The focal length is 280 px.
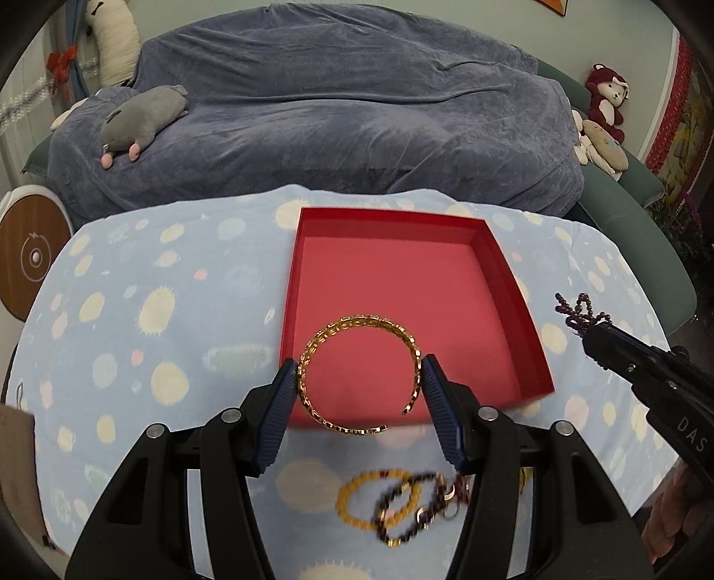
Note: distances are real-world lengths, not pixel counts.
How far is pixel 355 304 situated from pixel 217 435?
0.234 m

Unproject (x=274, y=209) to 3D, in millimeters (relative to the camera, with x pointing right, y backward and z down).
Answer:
(-123, -384, -120)

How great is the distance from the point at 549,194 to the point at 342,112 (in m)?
0.867

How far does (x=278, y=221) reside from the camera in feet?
1.206

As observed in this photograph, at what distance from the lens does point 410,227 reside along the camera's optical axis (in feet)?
1.129

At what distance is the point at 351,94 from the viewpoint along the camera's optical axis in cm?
90.7

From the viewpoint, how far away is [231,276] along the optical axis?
303 millimetres

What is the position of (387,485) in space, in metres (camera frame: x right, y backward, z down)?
(0.024, -0.185, 0.163)

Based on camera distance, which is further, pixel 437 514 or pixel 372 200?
pixel 372 200

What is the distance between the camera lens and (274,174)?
0.736m

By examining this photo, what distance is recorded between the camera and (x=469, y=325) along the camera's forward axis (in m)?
0.289

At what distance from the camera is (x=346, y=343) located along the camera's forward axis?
0.264 m

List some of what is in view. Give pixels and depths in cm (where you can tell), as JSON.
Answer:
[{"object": "red box", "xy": [512, 285], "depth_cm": 27.4}, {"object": "tabletop", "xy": [147, 338], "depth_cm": 23.8}, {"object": "gold open-cuff bangle", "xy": [360, 374]}, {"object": "dark purple bead strand", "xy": [575, 309]}]

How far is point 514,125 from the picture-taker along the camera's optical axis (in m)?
0.867

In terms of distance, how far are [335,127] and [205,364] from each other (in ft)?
2.476

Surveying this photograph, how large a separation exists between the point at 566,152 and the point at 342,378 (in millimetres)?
1329

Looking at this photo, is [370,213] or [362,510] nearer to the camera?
[362,510]

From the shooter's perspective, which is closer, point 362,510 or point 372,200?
point 362,510
